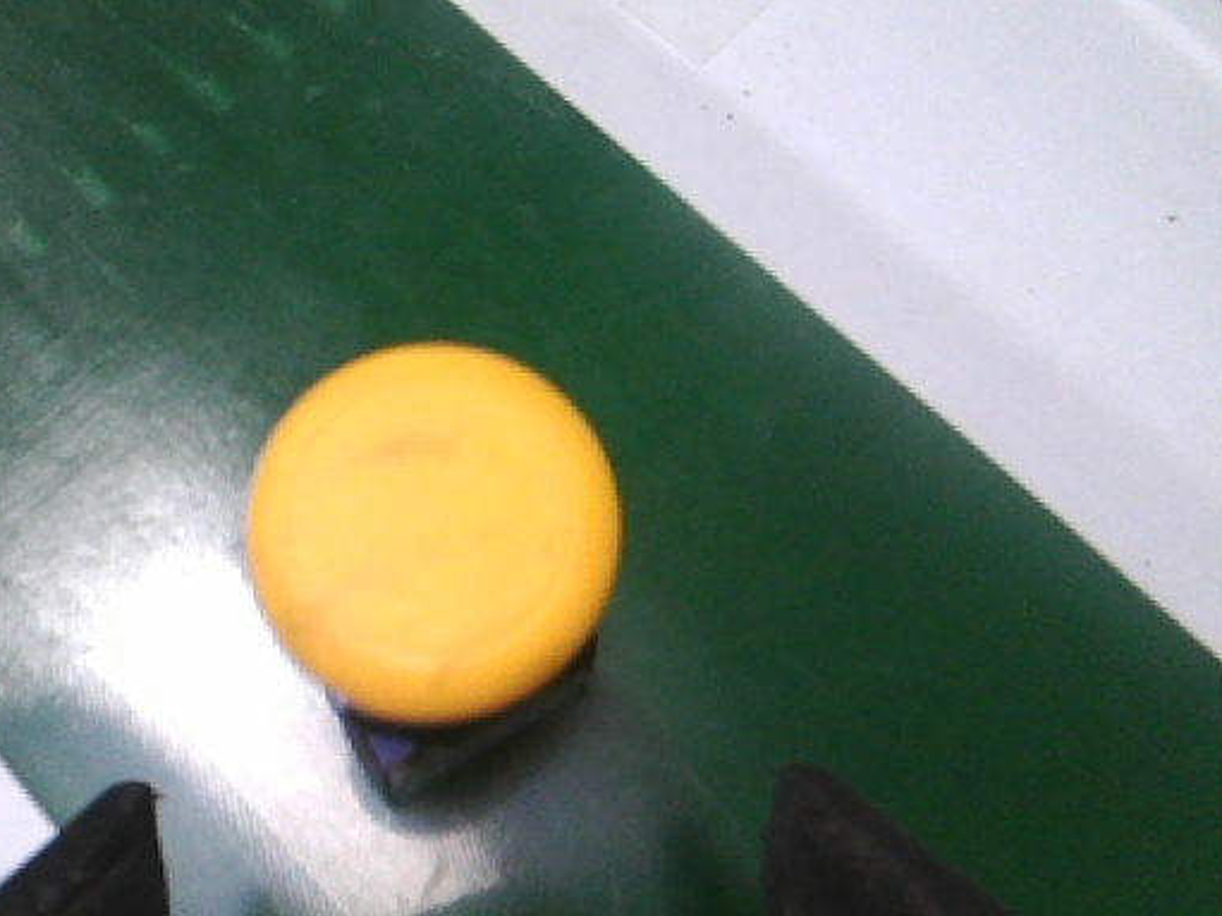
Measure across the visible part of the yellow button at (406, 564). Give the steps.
Physical size ≈ 4.0 cm
Edge pixels: (281, 639), (604, 447)
Size in the image = √((604 − 281)² + (639 − 447)²) = 376 px
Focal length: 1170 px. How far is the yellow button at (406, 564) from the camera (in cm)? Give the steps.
Distance from the camera = focal length × physical size / size in the image = 1170 × 4.0 / 376 = 12.4 cm
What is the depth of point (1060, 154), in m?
0.303
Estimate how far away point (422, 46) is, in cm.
22.6
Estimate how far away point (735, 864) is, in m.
0.179
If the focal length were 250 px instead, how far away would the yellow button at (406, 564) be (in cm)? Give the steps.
Distance from the camera = focal length × physical size / size in the image = 250 × 4.0 / 376 = 2.7 cm
